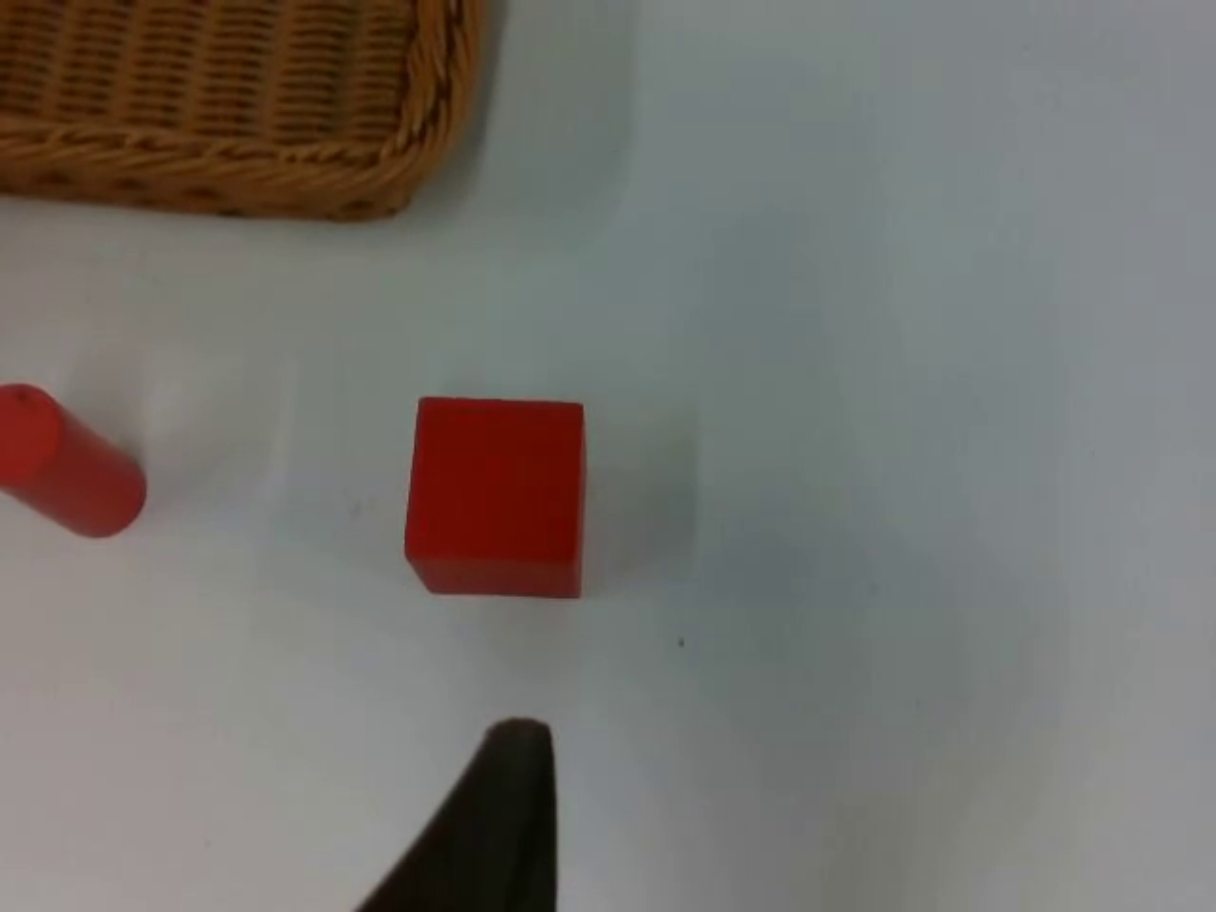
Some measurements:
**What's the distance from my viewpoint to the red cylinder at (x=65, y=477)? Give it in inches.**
12.9 in

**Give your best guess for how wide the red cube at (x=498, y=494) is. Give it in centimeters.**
4.9 cm

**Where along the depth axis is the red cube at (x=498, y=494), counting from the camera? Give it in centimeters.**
32.2 cm

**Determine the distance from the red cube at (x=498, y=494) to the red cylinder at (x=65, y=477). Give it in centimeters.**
12.1 cm

